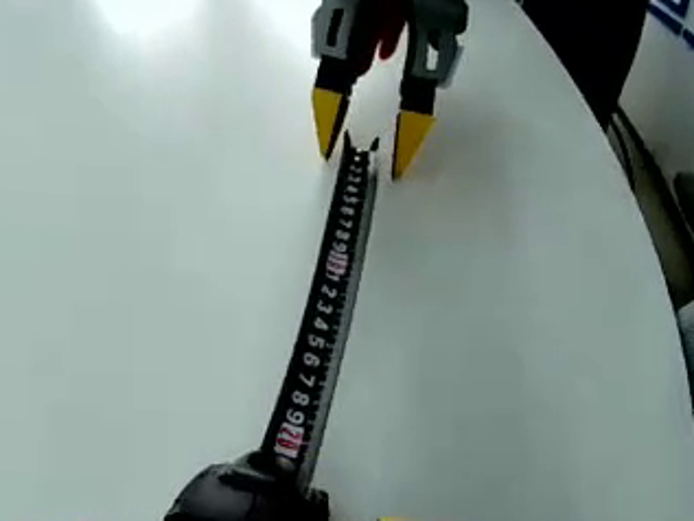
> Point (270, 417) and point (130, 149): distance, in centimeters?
22.6 cm.
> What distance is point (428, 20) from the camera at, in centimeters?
26.1 cm.
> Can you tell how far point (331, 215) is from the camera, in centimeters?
27.5 cm.
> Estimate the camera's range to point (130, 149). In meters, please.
0.306 m.
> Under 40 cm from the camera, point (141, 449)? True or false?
True.
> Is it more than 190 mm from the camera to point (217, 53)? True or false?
True.
